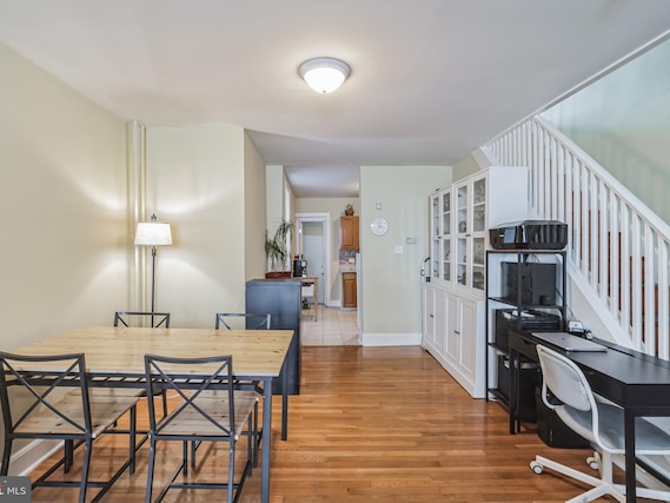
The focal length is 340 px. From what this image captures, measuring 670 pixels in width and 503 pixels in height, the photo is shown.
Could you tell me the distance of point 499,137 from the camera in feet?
11.3

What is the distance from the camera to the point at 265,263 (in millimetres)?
4329

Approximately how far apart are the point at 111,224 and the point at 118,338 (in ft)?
3.64

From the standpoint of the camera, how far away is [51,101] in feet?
7.00

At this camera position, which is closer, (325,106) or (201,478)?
(201,478)

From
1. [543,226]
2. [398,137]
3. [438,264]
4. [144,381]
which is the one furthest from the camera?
[438,264]

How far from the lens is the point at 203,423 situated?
5.47ft

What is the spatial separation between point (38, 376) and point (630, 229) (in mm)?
3441

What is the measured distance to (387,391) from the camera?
3.17 metres

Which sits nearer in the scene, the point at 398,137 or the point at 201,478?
the point at 201,478

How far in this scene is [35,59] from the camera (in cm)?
196

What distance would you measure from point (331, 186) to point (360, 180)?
1682mm

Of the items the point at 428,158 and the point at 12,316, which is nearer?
the point at 12,316

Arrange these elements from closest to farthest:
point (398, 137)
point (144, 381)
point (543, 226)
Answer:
point (144, 381)
point (543, 226)
point (398, 137)

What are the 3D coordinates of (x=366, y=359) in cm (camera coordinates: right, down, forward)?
(37, 128, 406)

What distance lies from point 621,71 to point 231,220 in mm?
3852

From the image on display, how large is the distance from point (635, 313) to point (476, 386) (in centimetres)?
137

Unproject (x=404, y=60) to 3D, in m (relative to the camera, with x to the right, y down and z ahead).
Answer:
(0.40, -1.12, 2.01)

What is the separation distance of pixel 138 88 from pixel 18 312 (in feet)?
5.23

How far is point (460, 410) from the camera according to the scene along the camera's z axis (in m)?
2.82

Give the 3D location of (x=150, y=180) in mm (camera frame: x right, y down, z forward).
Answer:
(-1688, -644, 3071)

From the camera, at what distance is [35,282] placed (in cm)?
203

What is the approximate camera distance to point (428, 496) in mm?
1832
